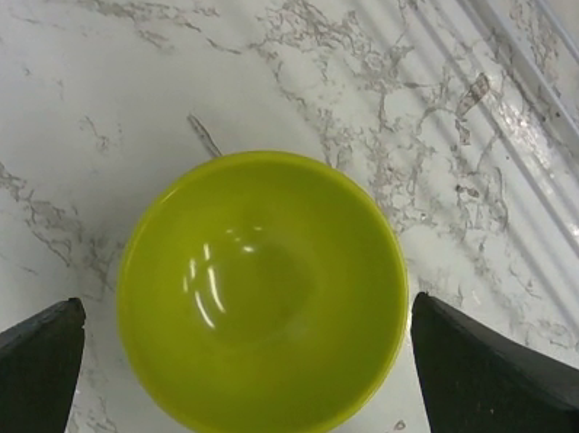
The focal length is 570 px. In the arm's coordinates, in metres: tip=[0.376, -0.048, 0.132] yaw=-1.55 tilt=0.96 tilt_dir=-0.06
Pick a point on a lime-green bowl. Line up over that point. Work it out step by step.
Lime-green bowl: at (265, 297)
Going straight down, the gripper lands at: (222, 299)
Offset right in the image ≈ 0.020 m
Offset up in the image ≈ 0.001 m
Image right, in the arm's axes = (cos(yaw), sin(yaw)) = (cos(-1.55), sin(-1.55)) = (0.021, -1.000)
Image up, in the arm's axes = (-sin(yaw), cos(yaw)) = (1.000, 0.021)
Move = offset right × image right + offset up × image up = 0.020 × (0.021, -1.000) + 0.001 × (1.000, 0.021) = (0.001, -0.020) m
New position = tip + move = (0.376, -0.048) + (0.001, -0.020) = (0.377, -0.068) m
Length of the move = √(0.001² + (-0.020)²) = 0.02002 m
Already lined up (within 0.02 m)? 0.02002 ≥ 0.02, so no
